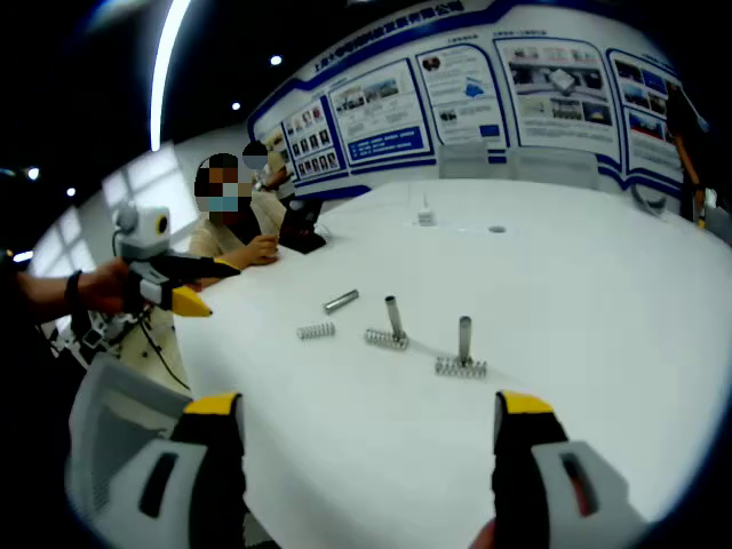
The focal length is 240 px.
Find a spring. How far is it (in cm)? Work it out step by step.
Pixel: (380, 337)
Edges: (364, 335), (407, 344)
Apparent size = √((407 − 364)² + (344 − 335)²) = 44 px
Real size ≈ 5.3 cm
Depth = focal length × real size ÷ apparent size = 240 × 5.3 ÷ 44 = 28.9 cm
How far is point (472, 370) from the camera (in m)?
0.205
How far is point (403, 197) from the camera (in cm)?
85.9
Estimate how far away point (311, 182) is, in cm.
338.5
